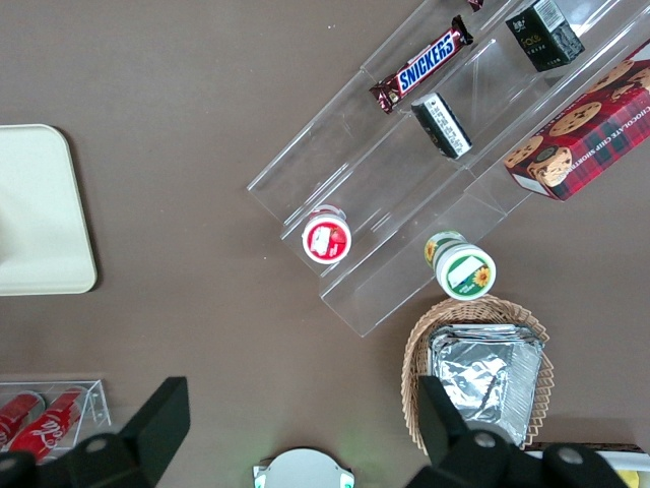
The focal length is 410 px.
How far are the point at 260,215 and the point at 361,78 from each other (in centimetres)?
23.4

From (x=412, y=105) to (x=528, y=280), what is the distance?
34.0cm

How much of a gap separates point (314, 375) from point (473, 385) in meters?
0.247

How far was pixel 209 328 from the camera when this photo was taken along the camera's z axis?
0.641 m

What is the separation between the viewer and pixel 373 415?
2.242 ft

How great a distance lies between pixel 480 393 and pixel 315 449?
11.92 inches

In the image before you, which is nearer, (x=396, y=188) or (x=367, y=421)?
(x=396, y=188)

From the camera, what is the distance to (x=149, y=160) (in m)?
0.566

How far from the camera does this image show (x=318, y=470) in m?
0.687

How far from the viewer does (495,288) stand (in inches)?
24.23

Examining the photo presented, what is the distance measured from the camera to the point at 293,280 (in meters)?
0.618

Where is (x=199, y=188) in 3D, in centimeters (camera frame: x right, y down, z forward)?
(-18.9, -7.5, 57.9)

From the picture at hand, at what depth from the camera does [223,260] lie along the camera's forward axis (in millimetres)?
608

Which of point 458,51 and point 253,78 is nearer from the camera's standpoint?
point 458,51

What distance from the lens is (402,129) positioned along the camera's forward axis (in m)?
0.552

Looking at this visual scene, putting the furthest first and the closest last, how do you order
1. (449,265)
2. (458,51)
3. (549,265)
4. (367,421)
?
(367,421), (549,265), (458,51), (449,265)

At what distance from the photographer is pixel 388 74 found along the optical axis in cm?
53.2

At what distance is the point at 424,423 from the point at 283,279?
493mm

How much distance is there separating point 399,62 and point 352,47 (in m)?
0.064

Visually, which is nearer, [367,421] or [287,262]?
[287,262]

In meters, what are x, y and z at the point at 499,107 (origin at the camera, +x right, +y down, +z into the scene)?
(0.228, -0.182, 0.550)

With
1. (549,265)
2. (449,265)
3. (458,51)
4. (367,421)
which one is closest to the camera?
(449,265)

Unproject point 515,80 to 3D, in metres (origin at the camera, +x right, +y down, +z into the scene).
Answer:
(0.246, -0.214, 0.542)
